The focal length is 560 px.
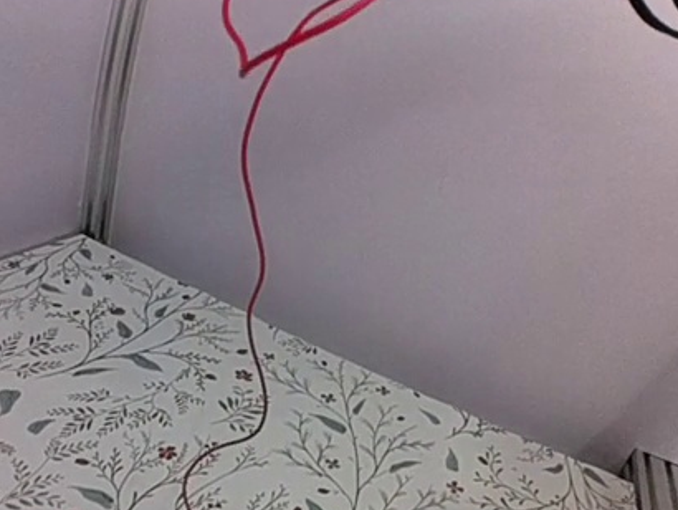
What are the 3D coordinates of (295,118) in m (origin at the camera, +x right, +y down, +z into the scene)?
(-0.047, -0.146, 0.592)

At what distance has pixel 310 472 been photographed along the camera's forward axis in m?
0.402

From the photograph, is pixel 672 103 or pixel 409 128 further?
pixel 409 128

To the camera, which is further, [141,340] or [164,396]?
[141,340]

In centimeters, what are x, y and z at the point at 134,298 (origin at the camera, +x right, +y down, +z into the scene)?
(-21.4, 4.5, 56.5)

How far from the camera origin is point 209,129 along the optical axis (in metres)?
0.634

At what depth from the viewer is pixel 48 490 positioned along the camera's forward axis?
0.309 m

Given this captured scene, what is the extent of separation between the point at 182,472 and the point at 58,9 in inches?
19.92

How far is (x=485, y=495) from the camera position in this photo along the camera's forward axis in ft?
1.384

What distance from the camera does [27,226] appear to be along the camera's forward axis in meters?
0.618

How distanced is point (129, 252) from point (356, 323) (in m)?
0.327

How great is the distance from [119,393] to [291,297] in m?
0.260

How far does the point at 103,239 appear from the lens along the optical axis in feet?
2.396

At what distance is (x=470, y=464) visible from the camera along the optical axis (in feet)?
1.502

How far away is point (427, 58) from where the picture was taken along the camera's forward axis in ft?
1.723

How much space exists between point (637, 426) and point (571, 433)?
0.246ft

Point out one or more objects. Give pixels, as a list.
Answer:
- cable (253,227)
